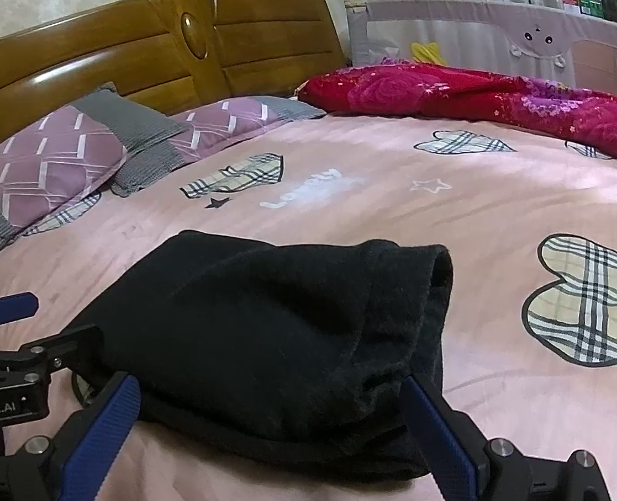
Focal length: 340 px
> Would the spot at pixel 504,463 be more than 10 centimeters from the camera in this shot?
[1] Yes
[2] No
2
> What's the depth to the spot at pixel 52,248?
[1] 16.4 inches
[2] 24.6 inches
1
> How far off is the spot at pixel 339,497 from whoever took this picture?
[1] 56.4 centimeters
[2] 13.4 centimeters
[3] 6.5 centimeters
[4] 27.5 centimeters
2
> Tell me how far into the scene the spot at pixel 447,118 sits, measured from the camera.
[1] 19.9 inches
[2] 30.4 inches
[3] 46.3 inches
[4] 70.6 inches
2
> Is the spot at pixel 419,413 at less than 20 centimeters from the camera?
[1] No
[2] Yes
2
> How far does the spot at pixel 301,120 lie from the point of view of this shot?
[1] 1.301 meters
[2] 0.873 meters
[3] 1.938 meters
2
